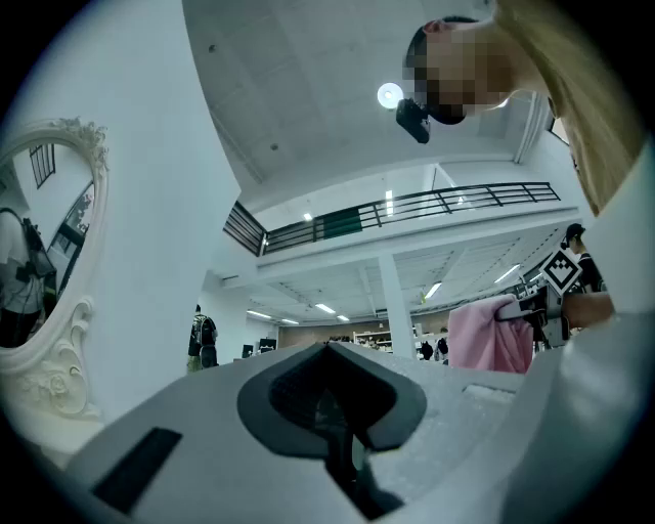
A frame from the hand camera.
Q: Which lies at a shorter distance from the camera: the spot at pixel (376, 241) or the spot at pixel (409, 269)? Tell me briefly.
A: The spot at pixel (376, 241) is the nearer one.
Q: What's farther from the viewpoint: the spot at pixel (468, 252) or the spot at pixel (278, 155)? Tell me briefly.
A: The more distant is the spot at pixel (278, 155).
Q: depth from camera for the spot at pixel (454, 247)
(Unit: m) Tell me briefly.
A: Depth: 2.07 m.
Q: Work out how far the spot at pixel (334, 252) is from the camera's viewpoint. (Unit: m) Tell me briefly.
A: About 2.59 m from the camera.
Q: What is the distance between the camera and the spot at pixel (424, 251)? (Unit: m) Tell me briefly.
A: Its depth is about 2.19 m.
